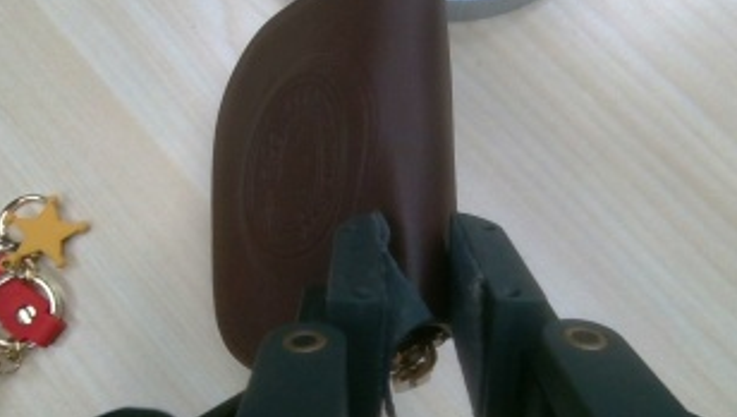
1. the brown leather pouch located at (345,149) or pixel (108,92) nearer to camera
The brown leather pouch located at (345,149) is in front.
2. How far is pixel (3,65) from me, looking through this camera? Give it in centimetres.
Estimated at 22.6 cm.
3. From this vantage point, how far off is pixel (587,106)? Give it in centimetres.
The camera is 22.3 cm from pixel (587,106).
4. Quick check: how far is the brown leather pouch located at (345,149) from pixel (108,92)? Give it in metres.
Around 0.143 m.
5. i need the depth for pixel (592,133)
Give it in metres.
Pixel (592,133) sits about 0.220 m away.
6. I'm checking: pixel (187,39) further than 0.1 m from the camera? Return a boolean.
True
